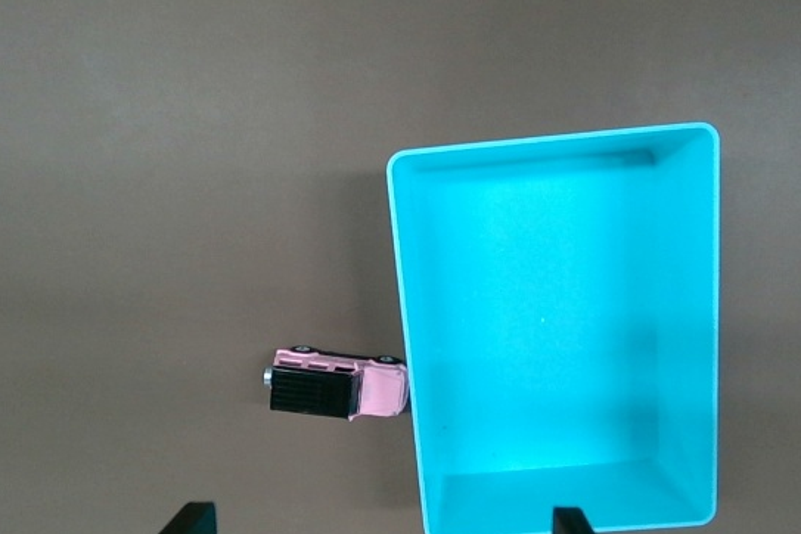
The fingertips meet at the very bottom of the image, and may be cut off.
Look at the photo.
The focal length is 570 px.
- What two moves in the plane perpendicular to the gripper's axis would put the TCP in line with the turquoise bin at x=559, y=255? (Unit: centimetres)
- It's 13.7 cm to the right and 6.6 cm up in the gripper's frame.
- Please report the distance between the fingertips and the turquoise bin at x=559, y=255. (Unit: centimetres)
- The fingertips are 40.4 cm from the turquoise bin.
